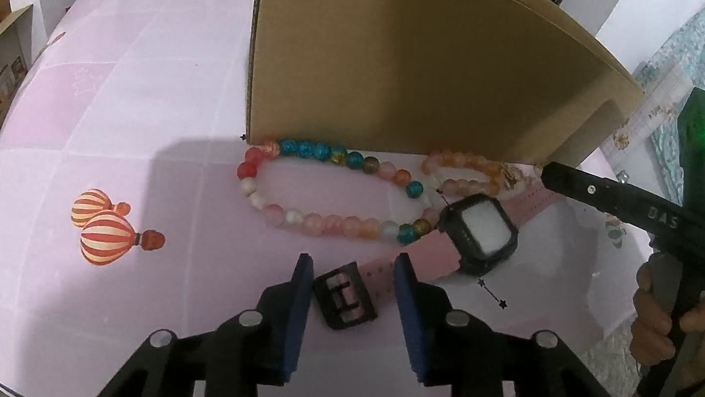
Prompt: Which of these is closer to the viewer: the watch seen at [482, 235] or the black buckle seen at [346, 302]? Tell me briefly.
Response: That would be the black buckle.

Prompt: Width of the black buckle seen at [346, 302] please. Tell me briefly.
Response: Just about 0.8 inches.

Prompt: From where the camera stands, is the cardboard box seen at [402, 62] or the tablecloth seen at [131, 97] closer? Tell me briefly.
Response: The nearer one is the cardboard box.

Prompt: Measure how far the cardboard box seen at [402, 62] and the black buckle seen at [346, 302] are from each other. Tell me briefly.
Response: It comes to 4.2 inches.

